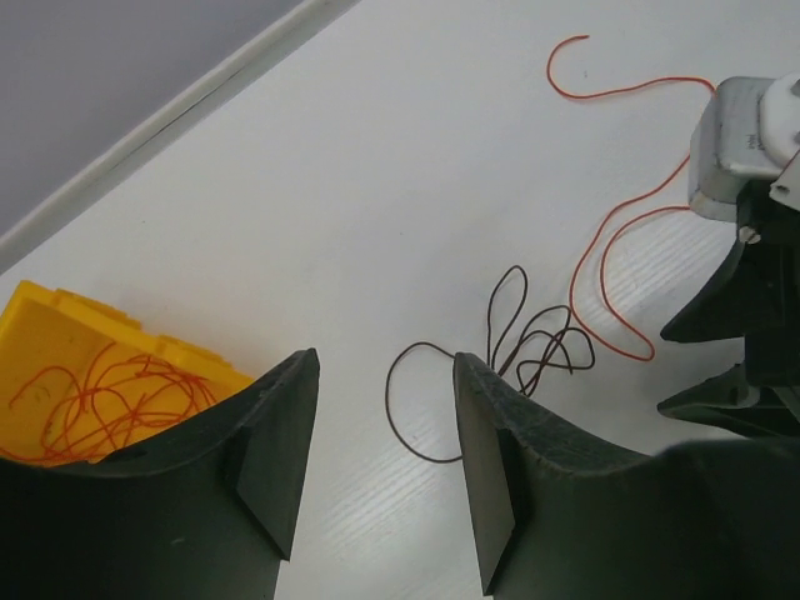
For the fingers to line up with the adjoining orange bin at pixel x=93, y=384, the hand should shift 0.23 m left.
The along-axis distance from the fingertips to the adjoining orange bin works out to 0.11 m.
